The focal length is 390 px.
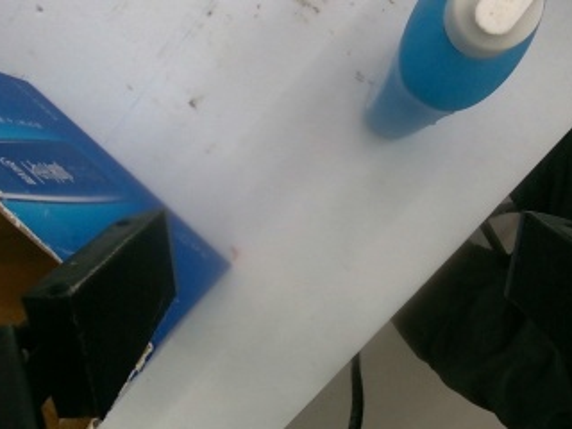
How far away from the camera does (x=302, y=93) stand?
33.0cm

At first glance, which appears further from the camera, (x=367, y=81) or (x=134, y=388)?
(x=134, y=388)

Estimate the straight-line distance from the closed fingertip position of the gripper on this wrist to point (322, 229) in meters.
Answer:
0.230

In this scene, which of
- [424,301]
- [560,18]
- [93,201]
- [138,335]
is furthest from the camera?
[424,301]

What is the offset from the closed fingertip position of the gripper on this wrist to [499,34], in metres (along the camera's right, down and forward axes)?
(0.060, -0.071, 0.019)

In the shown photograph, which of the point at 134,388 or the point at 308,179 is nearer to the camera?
the point at 308,179

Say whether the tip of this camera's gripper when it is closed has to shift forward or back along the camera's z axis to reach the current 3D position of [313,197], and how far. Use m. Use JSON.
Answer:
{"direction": "forward", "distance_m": 0.227}

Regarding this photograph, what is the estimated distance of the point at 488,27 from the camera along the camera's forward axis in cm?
13.1

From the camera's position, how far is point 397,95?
19.9 centimetres

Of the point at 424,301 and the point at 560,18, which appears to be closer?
the point at 560,18

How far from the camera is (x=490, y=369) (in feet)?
1.403

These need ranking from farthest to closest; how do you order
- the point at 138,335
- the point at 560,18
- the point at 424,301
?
the point at 424,301, the point at 560,18, the point at 138,335

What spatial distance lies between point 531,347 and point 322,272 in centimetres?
26.4

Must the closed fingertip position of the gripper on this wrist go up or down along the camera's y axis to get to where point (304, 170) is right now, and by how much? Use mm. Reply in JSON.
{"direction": "up", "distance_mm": 46}

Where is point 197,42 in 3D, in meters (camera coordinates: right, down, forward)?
(-0.075, -0.147, 0.333)

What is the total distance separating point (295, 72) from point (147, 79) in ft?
0.423

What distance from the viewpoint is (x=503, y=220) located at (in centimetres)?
82.5

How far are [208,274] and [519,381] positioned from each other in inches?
14.57

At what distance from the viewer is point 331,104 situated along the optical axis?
329mm

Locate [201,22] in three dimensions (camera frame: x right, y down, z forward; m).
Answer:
(-0.072, -0.163, 0.330)

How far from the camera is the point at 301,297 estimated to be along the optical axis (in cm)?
35.2

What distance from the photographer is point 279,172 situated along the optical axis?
1.115 ft

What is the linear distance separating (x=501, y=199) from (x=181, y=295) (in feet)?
0.886

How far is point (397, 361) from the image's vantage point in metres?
0.950

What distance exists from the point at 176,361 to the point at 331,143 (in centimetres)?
24.9

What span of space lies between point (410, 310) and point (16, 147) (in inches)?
17.27

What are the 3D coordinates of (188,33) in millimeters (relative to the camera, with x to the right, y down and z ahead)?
(-83, -154, 333)
